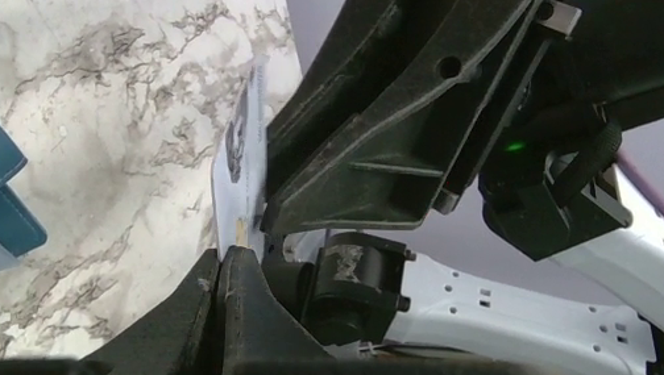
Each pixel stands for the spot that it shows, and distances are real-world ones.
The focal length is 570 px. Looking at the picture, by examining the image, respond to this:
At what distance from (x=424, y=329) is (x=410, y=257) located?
0.059 m

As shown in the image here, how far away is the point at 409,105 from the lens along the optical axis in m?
0.191

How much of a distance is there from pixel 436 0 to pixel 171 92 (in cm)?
28.9

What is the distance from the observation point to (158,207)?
0.425 meters

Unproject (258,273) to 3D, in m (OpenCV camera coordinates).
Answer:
(-0.016, 0.018, 0.121)

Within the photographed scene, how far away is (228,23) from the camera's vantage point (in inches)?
21.45

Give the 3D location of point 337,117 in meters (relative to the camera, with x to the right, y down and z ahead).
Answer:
(0.001, -0.025, 0.206)

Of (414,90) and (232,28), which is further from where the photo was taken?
(232,28)

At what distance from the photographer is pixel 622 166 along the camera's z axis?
369 mm

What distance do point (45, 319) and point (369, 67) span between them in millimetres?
242

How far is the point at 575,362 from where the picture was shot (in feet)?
1.523

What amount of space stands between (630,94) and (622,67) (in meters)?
0.017

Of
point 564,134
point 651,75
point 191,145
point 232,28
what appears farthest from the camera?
point 232,28

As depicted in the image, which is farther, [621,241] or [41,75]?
[621,241]

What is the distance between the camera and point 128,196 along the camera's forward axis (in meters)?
0.392

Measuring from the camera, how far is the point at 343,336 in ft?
1.527

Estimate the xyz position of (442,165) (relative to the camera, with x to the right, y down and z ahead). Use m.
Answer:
(0.040, -0.008, 0.221)

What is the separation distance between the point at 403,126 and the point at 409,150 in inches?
0.54

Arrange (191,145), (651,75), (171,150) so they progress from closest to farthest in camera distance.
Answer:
(651,75) → (171,150) → (191,145)

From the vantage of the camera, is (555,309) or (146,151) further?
(555,309)

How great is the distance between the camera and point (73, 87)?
347 mm

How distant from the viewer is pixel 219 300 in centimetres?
10.5

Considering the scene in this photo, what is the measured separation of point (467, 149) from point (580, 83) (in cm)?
8.6
